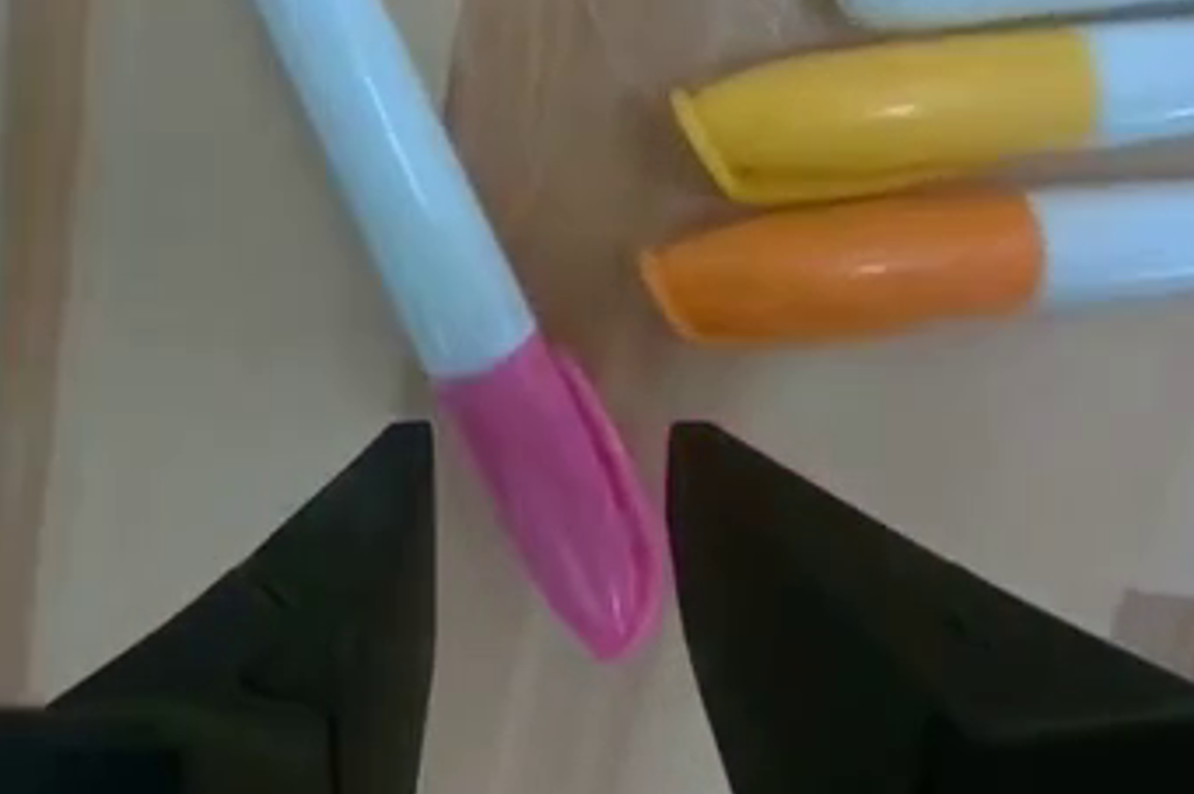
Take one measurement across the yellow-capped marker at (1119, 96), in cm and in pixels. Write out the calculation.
True size ≈ 1.2 cm
Opposite edges: (1110, 26), (1126, 144)
Apparent size = sqrt((1126 - 1110)^2 + (144 - 26)^2) = 119 px
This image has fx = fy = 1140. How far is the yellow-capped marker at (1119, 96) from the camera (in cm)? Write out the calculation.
Depth = focal length * true size / apparent size = 1140 * 1.2 / 119 = 11.5 cm
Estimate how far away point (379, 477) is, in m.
0.09
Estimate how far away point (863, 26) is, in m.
0.11
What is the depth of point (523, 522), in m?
0.12
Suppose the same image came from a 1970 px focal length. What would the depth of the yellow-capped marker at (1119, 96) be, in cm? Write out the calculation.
Depth = focal length * true size / apparent size = 1970 * 1.2 / 119 = 19.9 cm
